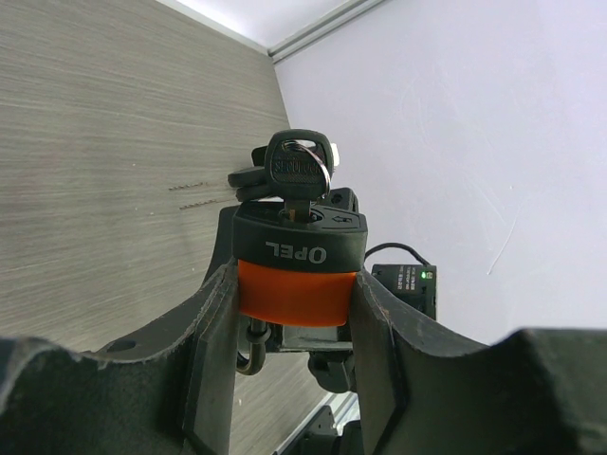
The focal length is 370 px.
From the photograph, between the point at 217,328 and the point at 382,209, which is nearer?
the point at 217,328

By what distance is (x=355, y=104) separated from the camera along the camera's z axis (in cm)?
80.1

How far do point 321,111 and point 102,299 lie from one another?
2.028ft

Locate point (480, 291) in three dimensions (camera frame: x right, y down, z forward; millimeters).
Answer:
(343, 121, 722)

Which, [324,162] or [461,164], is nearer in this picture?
[324,162]

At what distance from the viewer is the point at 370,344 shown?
10.2 cm

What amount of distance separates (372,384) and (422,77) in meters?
0.749

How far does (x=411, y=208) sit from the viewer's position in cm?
76.8

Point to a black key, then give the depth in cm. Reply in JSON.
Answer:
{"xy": [301, 170], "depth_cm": 12.1}

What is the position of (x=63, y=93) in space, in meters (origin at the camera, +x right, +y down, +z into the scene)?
(-0.264, -0.149, 0.403)

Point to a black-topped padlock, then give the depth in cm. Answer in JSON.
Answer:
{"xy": [296, 285], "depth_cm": 12.6}

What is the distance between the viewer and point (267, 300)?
130mm

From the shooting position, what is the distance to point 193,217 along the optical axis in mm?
523

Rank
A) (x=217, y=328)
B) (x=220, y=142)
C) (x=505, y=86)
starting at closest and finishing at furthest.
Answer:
(x=217, y=328), (x=220, y=142), (x=505, y=86)

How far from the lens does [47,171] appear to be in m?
0.370

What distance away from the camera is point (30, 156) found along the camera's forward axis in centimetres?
36.0

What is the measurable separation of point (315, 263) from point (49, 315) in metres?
0.330

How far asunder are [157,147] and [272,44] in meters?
0.488

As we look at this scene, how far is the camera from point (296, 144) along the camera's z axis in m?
0.119
